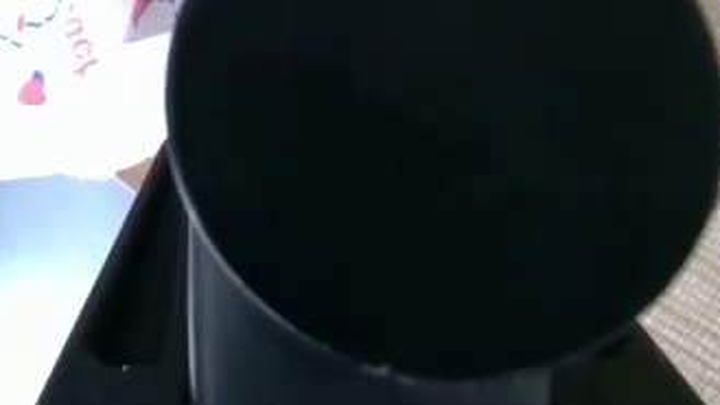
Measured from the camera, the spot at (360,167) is 54 mm away.
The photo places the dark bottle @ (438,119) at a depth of 55 mm.
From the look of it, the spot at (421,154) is 55 mm from the camera.
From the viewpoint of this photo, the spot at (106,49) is 360 mm away.
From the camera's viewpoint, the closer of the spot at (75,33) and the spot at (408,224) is the spot at (408,224).
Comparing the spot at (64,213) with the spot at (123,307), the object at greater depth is the spot at (64,213).
